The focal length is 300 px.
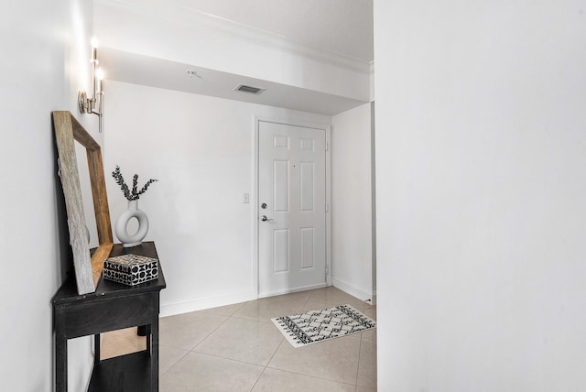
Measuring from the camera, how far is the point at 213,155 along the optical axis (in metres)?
3.13

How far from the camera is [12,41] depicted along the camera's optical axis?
0.73 meters

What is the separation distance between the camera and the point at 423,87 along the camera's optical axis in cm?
131

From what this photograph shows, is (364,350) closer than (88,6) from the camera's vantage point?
No

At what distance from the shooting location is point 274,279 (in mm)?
3475

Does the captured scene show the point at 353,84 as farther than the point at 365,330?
Yes

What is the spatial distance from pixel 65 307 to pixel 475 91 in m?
1.67

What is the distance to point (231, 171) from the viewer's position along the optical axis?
3.22m

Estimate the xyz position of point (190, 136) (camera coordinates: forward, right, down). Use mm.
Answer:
(3010, -1034, -607)

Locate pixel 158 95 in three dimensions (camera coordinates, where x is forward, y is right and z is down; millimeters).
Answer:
(2859, -1290, -964)

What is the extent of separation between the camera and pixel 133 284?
1.15 metres

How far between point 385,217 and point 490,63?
76 centimetres

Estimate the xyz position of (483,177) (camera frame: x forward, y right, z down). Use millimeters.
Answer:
(1099, 706, -69)

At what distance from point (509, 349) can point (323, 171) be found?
295 cm

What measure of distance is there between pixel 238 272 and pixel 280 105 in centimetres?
194

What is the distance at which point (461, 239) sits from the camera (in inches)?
46.0

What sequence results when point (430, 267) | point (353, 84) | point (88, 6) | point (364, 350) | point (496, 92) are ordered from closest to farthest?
point (496, 92), point (430, 267), point (88, 6), point (364, 350), point (353, 84)

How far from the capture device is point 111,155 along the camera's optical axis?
2.67 metres

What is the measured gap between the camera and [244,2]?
2166 mm

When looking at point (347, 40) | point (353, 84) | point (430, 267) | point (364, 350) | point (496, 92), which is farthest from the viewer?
point (353, 84)

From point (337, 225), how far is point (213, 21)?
8.48ft

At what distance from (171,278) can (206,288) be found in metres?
0.37

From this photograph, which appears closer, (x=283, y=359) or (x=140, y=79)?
(x=283, y=359)
